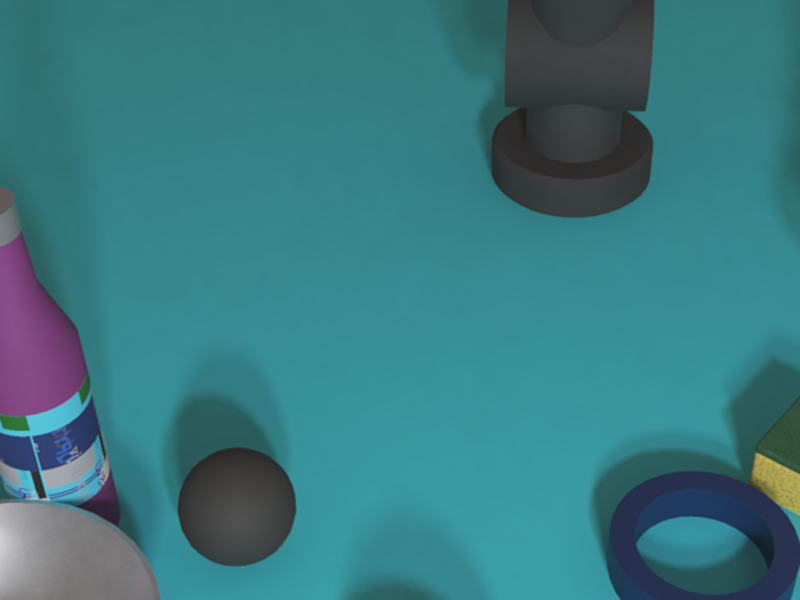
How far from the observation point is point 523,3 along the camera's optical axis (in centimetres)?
96.8

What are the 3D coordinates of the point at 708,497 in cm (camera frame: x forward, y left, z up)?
(79.1, -17.8, -11.4)

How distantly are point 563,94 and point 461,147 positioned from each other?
5.81 inches

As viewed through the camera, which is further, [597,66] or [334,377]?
[597,66]

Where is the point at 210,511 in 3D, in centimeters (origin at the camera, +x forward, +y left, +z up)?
(74.4, 10.3, -11.5)

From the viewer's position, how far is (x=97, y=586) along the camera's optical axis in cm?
74.8

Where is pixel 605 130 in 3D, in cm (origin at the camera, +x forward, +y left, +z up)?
(101.9, -15.3, 12.6)

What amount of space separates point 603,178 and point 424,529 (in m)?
0.337

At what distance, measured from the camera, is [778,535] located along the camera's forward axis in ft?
2.492

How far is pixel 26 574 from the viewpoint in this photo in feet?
2.500

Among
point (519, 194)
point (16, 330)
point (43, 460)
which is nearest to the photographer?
point (16, 330)

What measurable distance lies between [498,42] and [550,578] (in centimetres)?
61.3

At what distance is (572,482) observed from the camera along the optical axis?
2.714 feet

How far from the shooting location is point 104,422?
0.879 metres

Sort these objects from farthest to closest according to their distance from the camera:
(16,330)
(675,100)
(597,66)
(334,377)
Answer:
(675,100) > (597,66) > (334,377) > (16,330)

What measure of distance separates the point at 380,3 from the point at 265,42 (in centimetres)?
12.6

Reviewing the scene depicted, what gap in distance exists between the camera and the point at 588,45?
95.9 cm

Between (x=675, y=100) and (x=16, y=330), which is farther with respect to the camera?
(x=675, y=100)

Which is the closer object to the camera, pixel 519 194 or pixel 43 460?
pixel 43 460

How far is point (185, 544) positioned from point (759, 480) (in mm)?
339

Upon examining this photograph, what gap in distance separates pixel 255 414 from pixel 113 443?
0.091 metres

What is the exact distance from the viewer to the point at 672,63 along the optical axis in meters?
1.206

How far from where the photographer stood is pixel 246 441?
0.862 m
